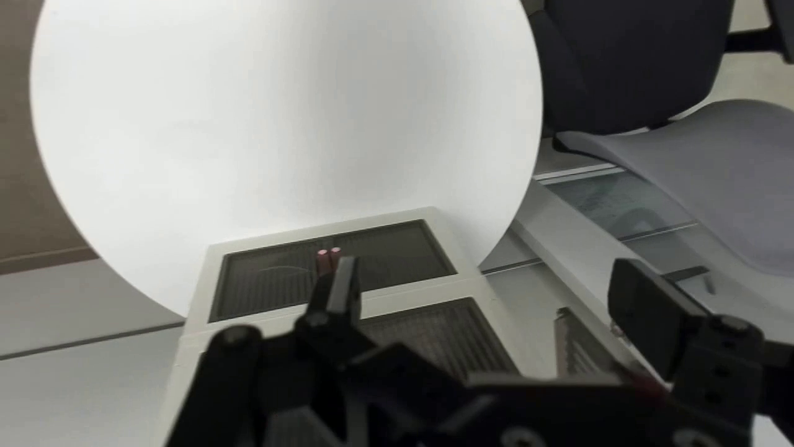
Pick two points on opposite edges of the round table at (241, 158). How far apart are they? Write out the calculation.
Real size ≈ 86.4 cm
Opposite edges: (43, 158), (535, 158)
Apparent size = 535 − 43 = 492 px
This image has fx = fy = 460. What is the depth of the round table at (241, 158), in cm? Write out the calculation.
Depth = focal length × real size ÷ apparent size = 460 × 86.4 ÷ 492 = 80.8 cm
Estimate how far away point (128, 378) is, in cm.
102.3
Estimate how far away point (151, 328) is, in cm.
115.9
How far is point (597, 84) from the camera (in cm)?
110.4
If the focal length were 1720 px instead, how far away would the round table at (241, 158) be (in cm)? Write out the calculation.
Depth = focal length × real size ÷ apparent size = 1720 × 86.4 ÷ 492 = 302.0 cm
